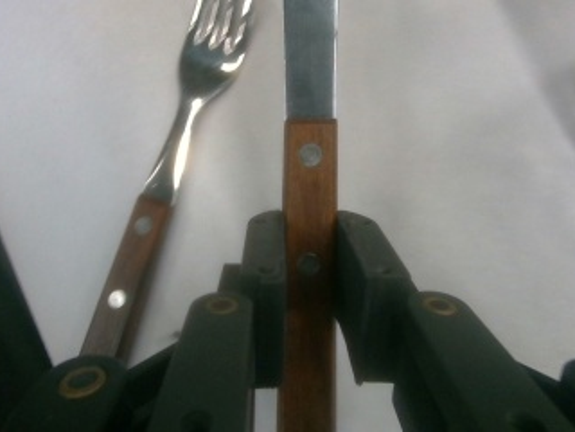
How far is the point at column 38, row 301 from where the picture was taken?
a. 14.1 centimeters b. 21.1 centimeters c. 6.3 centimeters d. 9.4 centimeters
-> a.
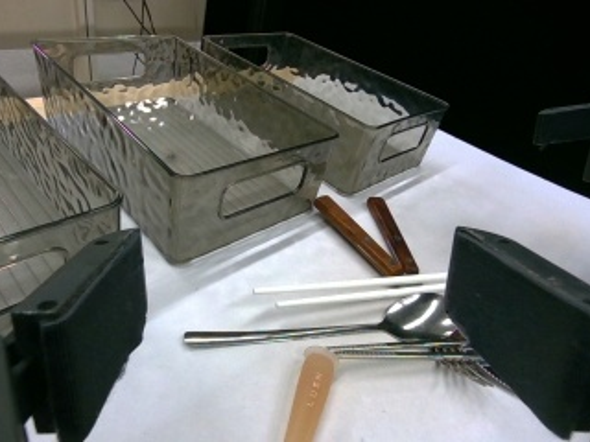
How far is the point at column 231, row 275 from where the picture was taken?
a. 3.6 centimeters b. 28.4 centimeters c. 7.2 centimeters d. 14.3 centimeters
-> b.
